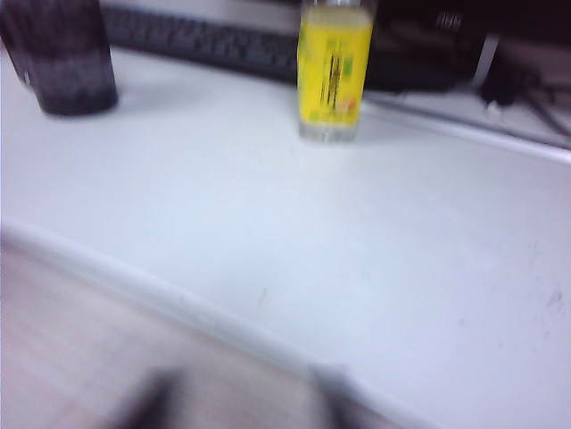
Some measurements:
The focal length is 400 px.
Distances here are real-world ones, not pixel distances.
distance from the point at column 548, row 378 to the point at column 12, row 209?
339 millimeters
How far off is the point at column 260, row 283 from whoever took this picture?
240 millimeters
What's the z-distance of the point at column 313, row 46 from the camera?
324 millimeters
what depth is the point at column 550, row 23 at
367 millimeters
